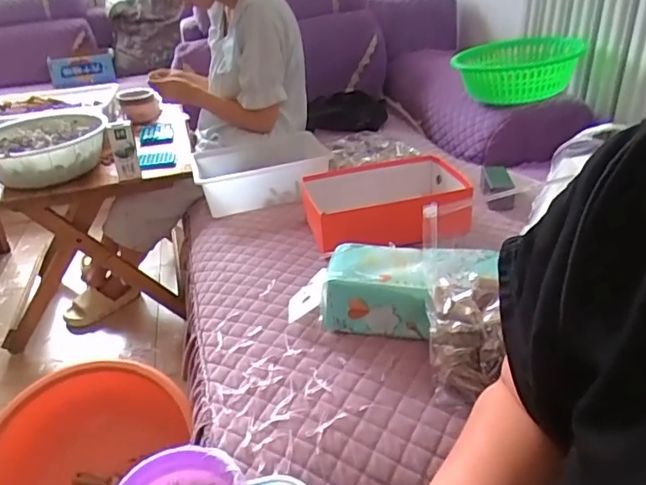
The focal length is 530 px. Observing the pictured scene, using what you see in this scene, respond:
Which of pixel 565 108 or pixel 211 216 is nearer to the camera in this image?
pixel 211 216

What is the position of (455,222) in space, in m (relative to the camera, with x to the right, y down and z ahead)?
(0.252, -0.039, 1.029)

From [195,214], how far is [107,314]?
523 millimetres

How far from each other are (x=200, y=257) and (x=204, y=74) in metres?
0.744

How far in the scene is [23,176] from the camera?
3.802 feet

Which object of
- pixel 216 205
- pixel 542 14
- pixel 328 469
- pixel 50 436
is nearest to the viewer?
pixel 328 469

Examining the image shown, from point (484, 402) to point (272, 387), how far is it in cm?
36.7

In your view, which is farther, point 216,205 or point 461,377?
point 216,205

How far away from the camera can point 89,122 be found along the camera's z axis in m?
1.279

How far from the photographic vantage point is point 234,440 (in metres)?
0.667

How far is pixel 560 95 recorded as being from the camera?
148.9cm

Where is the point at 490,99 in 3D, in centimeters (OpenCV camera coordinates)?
(46.8, -40.0, 152.0)

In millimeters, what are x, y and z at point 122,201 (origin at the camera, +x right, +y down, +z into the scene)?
(-516, -106, 1318)

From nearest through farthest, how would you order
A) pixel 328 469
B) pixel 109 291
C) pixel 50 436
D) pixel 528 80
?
pixel 328 469
pixel 50 436
pixel 528 80
pixel 109 291

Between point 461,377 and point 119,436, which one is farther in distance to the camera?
point 119,436

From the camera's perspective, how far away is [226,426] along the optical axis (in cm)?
70.2

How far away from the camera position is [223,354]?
81.2 centimetres

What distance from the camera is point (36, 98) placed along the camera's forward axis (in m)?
1.503

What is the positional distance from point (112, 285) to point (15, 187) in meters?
0.534

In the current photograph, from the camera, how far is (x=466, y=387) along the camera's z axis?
66.1cm

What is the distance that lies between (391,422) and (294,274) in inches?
14.80

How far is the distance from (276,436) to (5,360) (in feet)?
3.777

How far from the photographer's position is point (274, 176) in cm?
120.8
